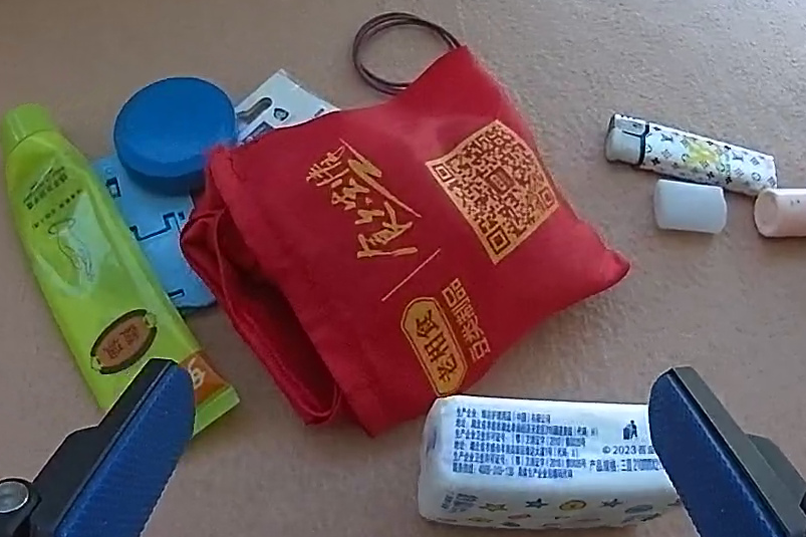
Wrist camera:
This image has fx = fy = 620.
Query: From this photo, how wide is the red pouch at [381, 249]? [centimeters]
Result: 11.0 centimeters
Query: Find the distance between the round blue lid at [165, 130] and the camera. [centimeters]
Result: 22.5 centimeters
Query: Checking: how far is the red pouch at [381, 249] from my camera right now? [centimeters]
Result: 17.6 centimeters
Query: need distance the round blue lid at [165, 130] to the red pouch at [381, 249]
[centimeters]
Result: 10.9 centimeters
